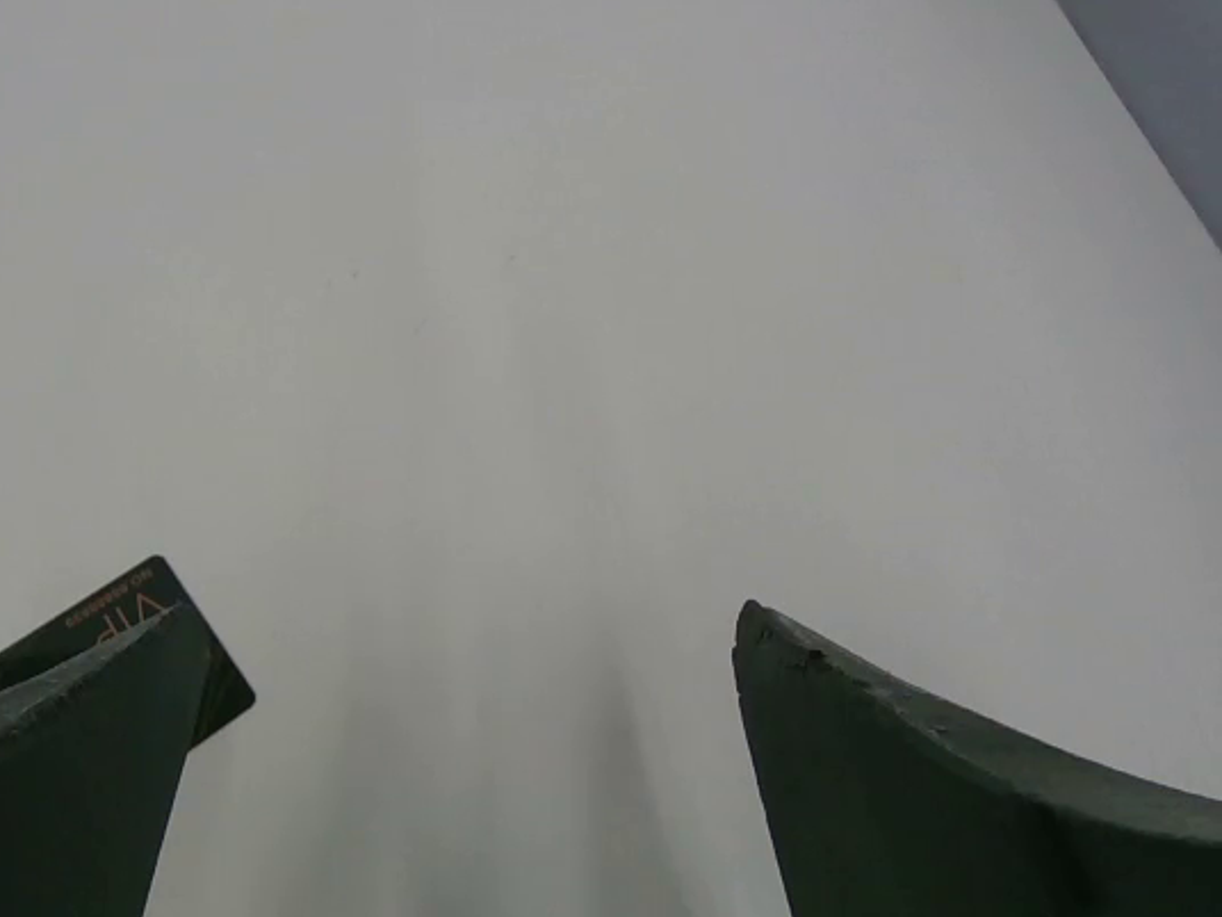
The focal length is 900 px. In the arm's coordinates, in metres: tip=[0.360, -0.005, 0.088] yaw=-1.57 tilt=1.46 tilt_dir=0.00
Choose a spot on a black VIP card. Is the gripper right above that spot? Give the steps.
Black VIP card: at (144, 591)
Spot straight below the gripper: (487, 770)
Error right in the picture ≈ -0.091 m
Error up in the picture ≈ 0.048 m
Picture right, in the arm's axes = (cos(yaw), sin(yaw)) = (cos(-1.57), sin(-1.57)) = (0.001, -1.000)
Picture up, in the arm's axes = (-sin(yaw), cos(yaw)) = (1.000, 0.001)
Move = error right * picture right + error up * picture up = -0.091 * (0.001, -1.000) + 0.048 * (1.000, 0.001) = (0.048, 0.091) m
Target = tip + move = (0.360, -0.005) + (0.048, 0.091) = (0.408, 0.086) m
Distance to move = sqrt(0.048^2 + 0.091^2) = 0.103 m
Lined up (within 0.02 m)? 0.103 >= 0.02, so no
